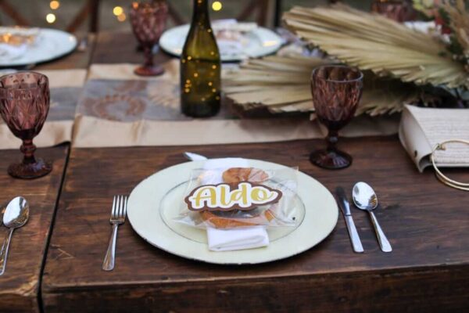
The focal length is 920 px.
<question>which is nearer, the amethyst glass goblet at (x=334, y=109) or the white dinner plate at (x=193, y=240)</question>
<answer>The white dinner plate</answer>
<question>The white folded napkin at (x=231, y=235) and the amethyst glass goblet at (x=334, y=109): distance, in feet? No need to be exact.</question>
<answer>1ft</answer>
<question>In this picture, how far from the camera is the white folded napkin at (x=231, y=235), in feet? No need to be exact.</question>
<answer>4ft</answer>
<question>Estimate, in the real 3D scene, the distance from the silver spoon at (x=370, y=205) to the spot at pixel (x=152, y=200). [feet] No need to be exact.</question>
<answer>1ft</answer>
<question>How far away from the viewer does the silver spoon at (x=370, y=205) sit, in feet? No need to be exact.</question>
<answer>5ft</answer>
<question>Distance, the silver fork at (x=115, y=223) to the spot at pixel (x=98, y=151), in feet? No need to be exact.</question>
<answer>1ft</answer>
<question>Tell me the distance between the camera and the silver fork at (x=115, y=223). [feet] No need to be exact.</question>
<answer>5ft</answer>
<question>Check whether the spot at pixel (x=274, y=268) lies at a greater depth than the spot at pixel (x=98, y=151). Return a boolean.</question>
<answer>False</answer>
